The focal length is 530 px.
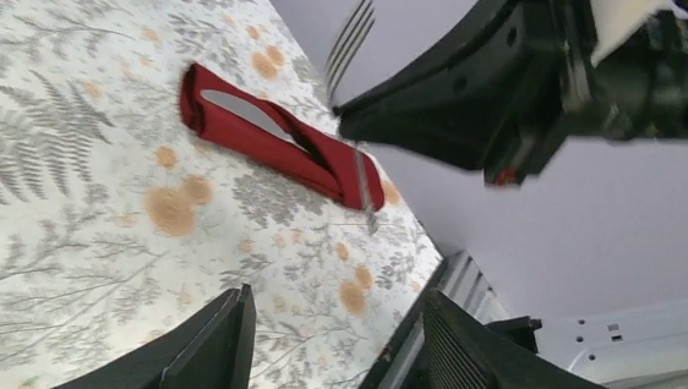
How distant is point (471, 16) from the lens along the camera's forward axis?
239 millimetres

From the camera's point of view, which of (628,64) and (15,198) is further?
(15,198)

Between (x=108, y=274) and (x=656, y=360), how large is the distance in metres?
0.437

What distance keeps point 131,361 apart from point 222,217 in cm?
40.1

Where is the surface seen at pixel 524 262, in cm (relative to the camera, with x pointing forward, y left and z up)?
(80.4, -27.8, -10.5)

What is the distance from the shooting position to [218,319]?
113 mm

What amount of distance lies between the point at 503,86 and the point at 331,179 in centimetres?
39.6

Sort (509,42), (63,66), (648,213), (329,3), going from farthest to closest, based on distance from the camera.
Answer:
1. (329,3)
2. (648,213)
3. (63,66)
4. (509,42)

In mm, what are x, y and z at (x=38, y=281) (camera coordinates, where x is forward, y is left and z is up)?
(336, 198, -57)

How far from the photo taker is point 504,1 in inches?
8.51

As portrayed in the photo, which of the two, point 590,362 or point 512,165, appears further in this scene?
point 590,362

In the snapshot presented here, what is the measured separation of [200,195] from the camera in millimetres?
478

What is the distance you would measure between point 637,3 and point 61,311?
353mm

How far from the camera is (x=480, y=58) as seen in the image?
8.86 inches

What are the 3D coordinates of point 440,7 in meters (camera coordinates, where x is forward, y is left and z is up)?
(0.729, -0.130, 0.252)

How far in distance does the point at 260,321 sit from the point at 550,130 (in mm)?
312

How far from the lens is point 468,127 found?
254 millimetres

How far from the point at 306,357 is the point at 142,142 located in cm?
24.1

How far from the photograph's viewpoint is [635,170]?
699mm

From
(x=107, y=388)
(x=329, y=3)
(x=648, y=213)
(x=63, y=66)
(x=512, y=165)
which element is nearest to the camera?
(x=107, y=388)

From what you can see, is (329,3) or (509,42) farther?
(329,3)

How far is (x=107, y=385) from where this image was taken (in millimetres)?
76

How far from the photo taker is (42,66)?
0.420 metres
